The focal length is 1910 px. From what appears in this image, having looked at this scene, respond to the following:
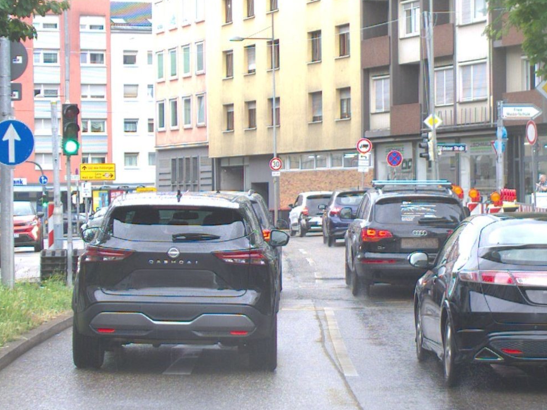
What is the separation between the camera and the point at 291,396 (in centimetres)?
1506

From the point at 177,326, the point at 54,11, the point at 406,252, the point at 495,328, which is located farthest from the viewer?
the point at 406,252

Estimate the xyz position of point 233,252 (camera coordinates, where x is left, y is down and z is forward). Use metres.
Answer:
(0.34, 0.40, 16.24)

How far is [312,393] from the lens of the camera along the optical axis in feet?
50.3

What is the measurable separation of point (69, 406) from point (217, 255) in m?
2.63

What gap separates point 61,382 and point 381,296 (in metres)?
13.9

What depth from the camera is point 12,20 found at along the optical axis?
2002cm

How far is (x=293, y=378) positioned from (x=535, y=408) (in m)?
2.66

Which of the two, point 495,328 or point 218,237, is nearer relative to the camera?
point 495,328

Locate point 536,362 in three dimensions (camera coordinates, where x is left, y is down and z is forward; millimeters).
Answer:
(-2042, 1218, 14872)

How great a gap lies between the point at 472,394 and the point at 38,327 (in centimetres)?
624

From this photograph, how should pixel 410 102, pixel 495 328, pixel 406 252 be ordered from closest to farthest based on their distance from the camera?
pixel 495 328
pixel 406 252
pixel 410 102

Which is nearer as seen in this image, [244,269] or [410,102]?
[244,269]

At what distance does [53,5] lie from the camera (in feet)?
65.3

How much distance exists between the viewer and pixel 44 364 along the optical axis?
17.7m

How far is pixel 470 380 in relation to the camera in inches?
596

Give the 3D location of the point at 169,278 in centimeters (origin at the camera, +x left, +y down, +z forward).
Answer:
(88, 62, 1615)

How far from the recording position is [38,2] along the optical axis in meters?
19.8

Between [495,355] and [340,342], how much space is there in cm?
601

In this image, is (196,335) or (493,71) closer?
(196,335)

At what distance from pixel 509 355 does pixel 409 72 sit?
64834 mm

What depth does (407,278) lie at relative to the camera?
28754mm

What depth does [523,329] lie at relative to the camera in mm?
14859
